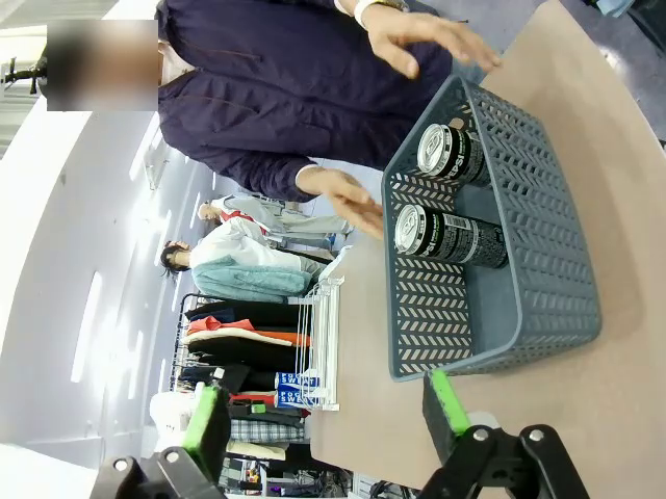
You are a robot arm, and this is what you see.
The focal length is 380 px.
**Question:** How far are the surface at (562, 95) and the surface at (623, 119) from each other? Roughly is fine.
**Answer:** Looks like 14 cm.

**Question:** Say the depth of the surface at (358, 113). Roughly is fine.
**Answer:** I'd estimate 70 cm.

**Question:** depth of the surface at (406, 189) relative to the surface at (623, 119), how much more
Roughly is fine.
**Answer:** About 27 cm.

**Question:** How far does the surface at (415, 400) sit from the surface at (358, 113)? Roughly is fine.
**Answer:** ~55 cm

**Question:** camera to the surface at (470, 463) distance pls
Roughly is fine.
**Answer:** I'd say 8 cm.

